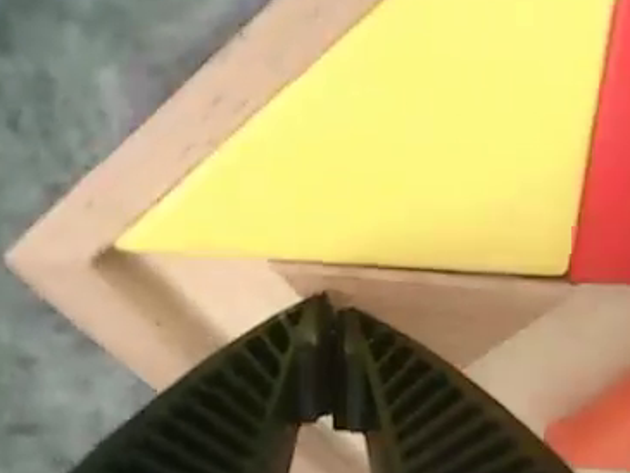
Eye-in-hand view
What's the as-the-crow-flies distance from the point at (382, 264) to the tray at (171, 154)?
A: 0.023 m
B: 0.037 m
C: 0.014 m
B
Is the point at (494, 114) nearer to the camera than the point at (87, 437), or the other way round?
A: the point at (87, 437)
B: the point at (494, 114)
B
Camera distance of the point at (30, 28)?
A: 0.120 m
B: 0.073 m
A
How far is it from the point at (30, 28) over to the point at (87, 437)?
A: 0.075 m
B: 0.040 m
A
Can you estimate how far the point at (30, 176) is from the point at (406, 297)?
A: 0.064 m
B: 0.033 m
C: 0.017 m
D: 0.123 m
A
